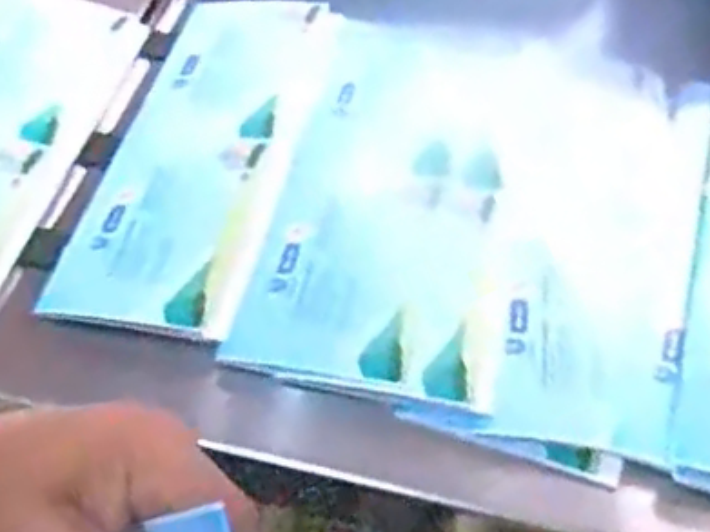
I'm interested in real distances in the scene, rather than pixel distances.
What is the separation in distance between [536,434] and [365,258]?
0.142 m

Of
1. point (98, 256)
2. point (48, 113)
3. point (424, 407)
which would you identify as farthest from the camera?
point (48, 113)

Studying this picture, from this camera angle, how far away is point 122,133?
2.352 ft

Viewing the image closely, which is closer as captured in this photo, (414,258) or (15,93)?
(414,258)

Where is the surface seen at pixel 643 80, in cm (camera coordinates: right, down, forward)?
(19.0, -12.2, 71.9)

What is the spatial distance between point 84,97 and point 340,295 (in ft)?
0.825

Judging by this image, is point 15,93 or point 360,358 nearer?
point 360,358

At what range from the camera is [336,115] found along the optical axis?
0.710 m

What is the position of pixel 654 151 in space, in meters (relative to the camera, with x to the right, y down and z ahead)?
(0.189, -0.072, 0.691)

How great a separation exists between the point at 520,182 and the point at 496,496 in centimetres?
19.9

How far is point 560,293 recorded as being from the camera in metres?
0.613

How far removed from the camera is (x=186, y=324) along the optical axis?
591 millimetres

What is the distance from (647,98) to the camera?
71.4cm

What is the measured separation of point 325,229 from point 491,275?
4.03 inches

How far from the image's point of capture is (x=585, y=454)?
549mm

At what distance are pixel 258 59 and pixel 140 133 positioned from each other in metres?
0.101

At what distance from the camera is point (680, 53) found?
725mm

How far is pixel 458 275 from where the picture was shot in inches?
23.97

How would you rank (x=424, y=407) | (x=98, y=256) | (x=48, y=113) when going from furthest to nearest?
1. (x=48, y=113)
2. (x=98, y=256)
3. (x=424, y=407)

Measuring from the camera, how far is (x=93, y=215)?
65.8cm

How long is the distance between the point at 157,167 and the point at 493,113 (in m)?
0.218

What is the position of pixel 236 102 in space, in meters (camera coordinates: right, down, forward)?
(-0.079, -0.110, 0.720)

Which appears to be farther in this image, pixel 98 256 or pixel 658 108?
pixel 658 108
